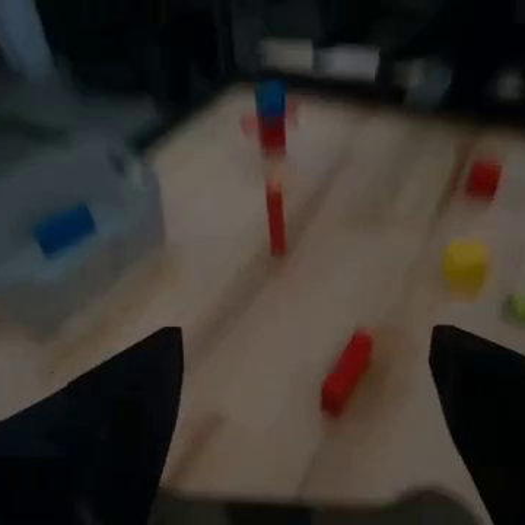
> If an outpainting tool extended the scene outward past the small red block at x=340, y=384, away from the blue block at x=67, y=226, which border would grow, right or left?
Right.
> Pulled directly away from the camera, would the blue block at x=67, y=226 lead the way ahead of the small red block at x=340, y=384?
Yes.
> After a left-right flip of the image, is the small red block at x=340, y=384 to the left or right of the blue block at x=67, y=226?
Left.
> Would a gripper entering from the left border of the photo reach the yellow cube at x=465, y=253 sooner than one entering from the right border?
No.
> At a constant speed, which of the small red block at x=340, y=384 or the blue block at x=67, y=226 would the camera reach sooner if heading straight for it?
The small red block.
